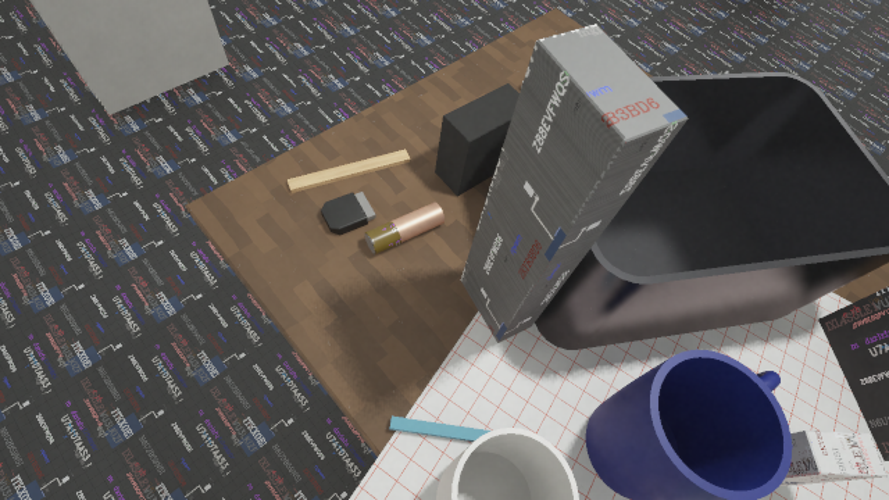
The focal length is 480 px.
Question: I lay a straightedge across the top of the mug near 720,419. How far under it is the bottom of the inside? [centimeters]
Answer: 10.3 cm

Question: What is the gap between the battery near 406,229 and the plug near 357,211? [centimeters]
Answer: 1.3 cm

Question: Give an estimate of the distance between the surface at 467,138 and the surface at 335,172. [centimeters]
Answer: 13.6 cm

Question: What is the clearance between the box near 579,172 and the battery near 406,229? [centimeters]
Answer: 5.4 cm

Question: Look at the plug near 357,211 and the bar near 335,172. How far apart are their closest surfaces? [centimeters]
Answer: 2.5 cm

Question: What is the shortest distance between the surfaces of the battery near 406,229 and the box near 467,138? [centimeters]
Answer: 3.0 cm

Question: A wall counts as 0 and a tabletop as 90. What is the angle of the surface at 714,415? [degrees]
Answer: 2°

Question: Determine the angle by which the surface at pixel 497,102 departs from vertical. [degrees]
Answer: 90°

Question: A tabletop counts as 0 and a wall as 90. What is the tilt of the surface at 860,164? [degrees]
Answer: 89°

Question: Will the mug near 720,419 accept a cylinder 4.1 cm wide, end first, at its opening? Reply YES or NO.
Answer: YES

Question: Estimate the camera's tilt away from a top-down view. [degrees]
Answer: 30°

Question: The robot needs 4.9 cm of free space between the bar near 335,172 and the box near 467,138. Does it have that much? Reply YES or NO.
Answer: NO

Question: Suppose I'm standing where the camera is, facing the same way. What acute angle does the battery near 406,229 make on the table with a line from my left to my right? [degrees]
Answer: 31°

